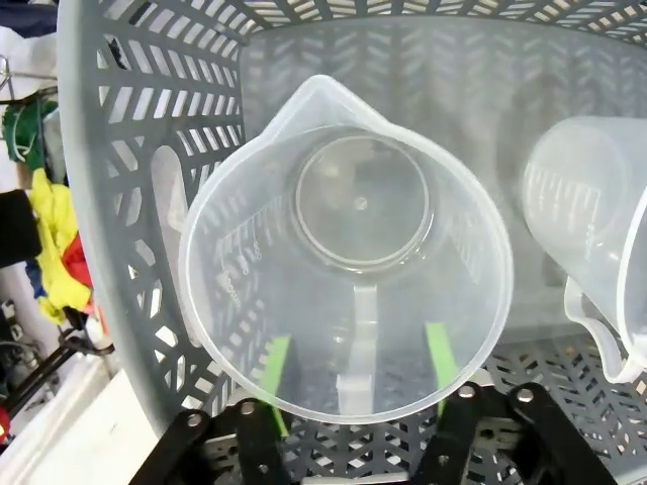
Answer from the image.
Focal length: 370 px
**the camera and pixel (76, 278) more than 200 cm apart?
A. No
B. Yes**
A

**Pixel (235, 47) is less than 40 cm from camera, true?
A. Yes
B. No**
A

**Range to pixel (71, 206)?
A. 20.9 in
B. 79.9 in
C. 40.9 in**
C

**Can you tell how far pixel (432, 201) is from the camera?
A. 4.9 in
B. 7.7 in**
B

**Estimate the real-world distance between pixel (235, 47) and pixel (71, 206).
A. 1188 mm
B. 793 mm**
A

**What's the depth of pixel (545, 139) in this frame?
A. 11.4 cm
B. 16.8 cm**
B

